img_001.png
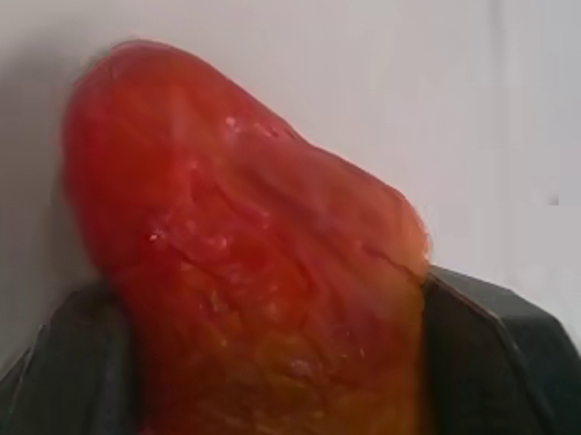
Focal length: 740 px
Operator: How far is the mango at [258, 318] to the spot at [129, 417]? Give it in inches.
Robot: 0.7 in
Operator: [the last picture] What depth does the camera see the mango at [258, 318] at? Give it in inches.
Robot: 3.1 in
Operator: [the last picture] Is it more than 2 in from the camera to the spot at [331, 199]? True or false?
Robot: True
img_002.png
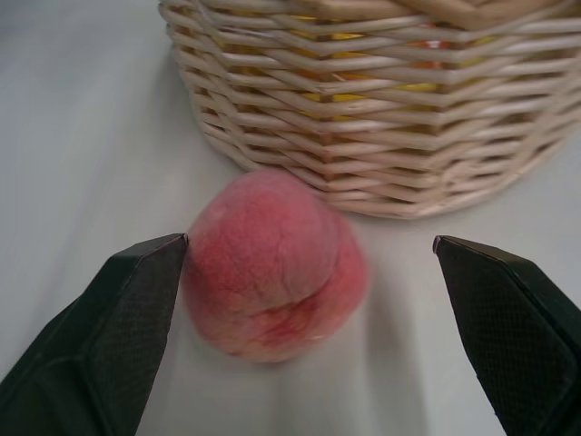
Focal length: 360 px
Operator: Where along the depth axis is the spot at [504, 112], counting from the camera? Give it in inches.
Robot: 4.6 in
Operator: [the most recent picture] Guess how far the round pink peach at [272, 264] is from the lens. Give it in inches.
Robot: 3.6 in
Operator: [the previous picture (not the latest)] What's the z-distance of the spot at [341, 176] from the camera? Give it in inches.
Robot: 3.5 in
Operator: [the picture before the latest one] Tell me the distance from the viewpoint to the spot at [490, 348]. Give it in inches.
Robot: 3.0 in
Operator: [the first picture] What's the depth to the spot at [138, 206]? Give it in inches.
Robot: 3.1 in
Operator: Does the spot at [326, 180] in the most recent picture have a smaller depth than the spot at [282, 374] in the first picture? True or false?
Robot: False
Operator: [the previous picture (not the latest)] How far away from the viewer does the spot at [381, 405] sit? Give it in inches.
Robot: 3.3 in
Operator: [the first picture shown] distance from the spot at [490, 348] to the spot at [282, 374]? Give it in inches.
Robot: 0.8 in
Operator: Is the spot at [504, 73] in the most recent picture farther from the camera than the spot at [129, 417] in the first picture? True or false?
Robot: True
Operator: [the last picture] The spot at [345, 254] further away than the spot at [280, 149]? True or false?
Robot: False
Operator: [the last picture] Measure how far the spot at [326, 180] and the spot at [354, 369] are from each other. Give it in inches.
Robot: 2.8 in
